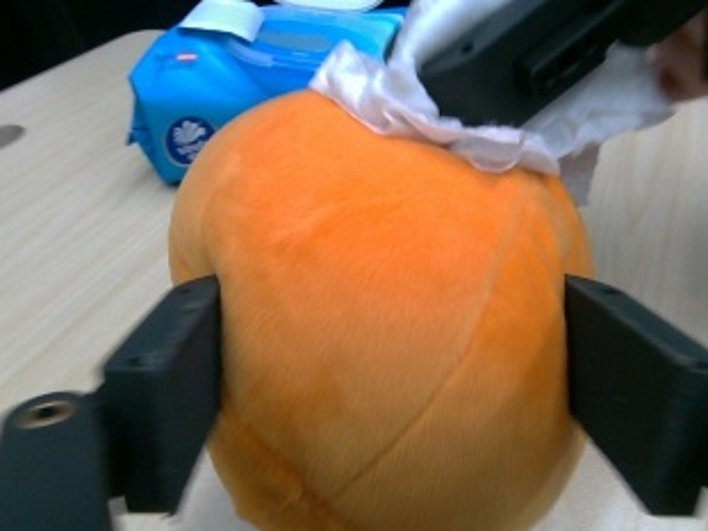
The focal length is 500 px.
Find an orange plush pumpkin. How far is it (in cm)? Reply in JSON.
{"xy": [390, 256], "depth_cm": 7.8}
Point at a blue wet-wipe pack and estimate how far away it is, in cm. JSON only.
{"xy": [212, 67], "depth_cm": 26.8}
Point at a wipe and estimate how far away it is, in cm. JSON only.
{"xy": [615, 103], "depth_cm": 11.5}
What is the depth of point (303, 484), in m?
0.07
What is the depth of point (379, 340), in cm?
7.3
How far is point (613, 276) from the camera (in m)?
0.22
